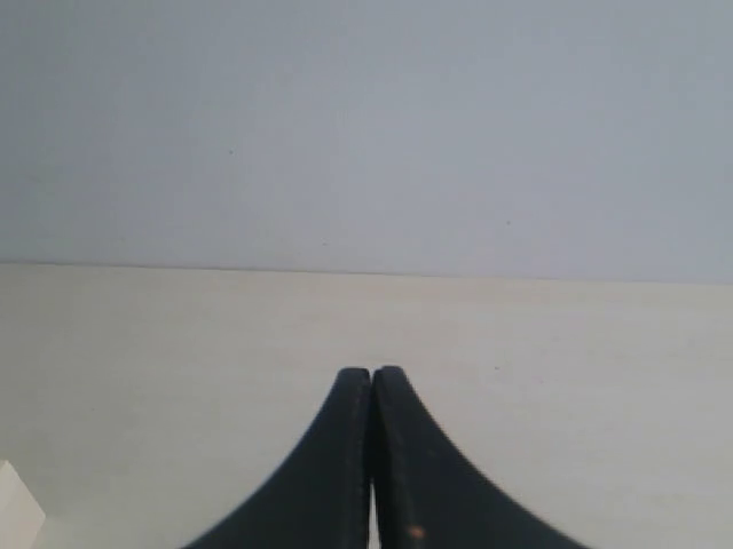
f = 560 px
Operator: Give an estimate of the distance between point 325,108 and point 399,467. [millimeters]
Robot: 511
Operator: Which one is deeper in the image, point 600,515 or point 443,253?
Robot: point 443,253
Operator: Please tell me the depth of point 632,358 as seen from the camera. [millimeters]
Robot: 562
Operator: Is the gap between the camera and point 157,495 smaller than 1000mm? Answer yes or no.
Robot: Yes.
